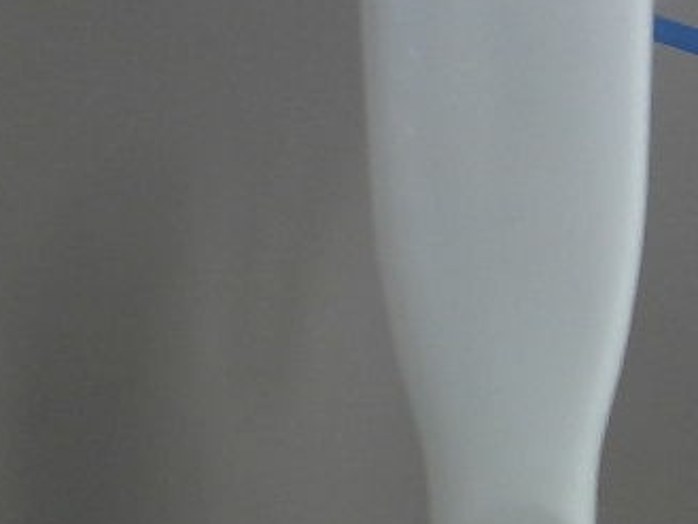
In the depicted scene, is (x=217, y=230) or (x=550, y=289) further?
(x=217, y=230)

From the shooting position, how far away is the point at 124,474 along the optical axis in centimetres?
37.8

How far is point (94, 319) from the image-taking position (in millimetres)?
378

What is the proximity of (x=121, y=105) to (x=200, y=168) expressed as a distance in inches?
1.46

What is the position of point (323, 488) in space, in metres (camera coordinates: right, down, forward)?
(-0.010, 0.088, 0.380)

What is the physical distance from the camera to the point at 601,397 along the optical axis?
12.5 cm

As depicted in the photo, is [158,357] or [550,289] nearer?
[550,289]

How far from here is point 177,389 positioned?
14.92 inches

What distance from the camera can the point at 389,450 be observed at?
38.1 centimetres

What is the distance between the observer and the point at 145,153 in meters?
0.380

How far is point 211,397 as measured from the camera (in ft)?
1.244

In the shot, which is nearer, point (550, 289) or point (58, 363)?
point (550, 289)

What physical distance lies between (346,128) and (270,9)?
0.174 feet

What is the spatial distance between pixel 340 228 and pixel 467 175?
261 mm

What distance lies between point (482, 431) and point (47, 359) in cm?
28.7

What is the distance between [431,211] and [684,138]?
29.3cm

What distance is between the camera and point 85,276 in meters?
0.379

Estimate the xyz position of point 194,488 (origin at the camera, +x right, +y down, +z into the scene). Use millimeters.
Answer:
(-59, 87, 378)

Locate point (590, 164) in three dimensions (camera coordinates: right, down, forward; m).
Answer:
(0.030, -0.012, 0.121)

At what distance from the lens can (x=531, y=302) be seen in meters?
0.121

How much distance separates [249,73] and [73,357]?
127mm
